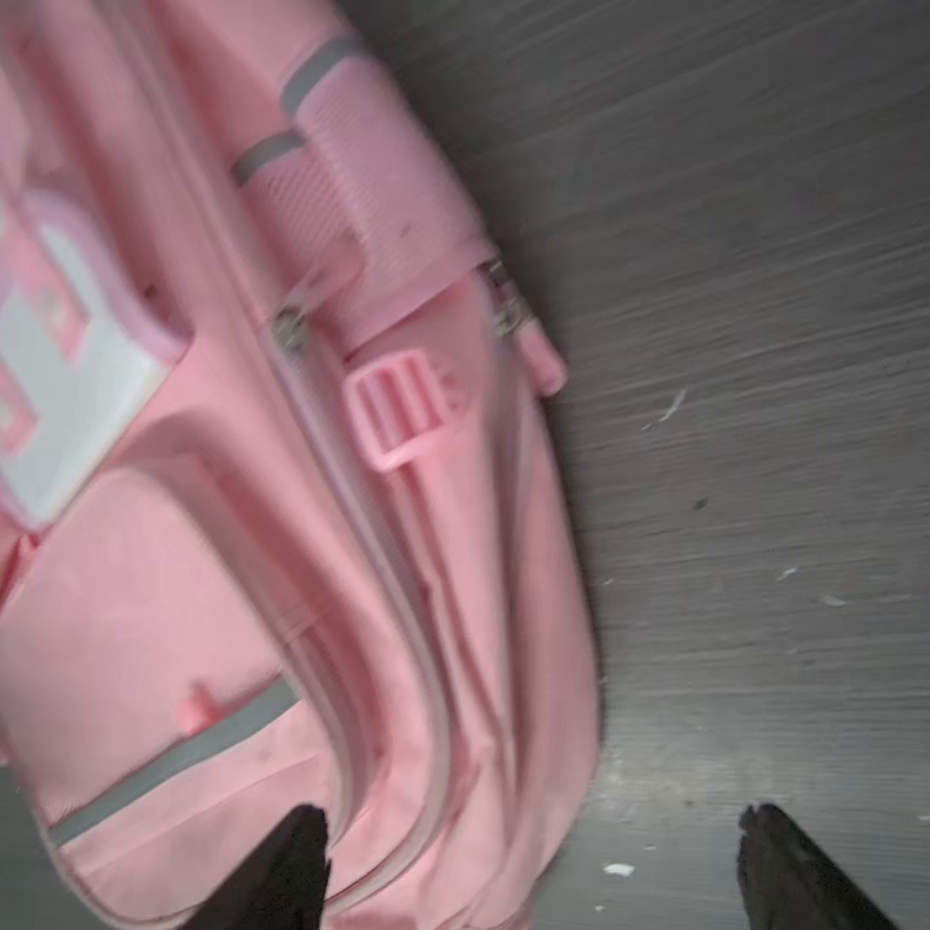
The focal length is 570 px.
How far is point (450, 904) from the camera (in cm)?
20.3
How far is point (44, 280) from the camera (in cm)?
19.3
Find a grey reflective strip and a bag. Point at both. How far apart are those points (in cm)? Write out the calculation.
Grey reflective strip: pixel (347, 47), depth ≈ 19.1 cm
Bag: pixel (167, 359), depth ≈ 18.3 cm
Gap across the image ≈ 11.5 cm
Depth gap = 19.1 − 18.3 = 0.8 cm
Straight-line distance = √(gap across the image² + depth gap²) = √(11.5² + 0.8²) = 11.5 cm
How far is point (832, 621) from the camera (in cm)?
20.6
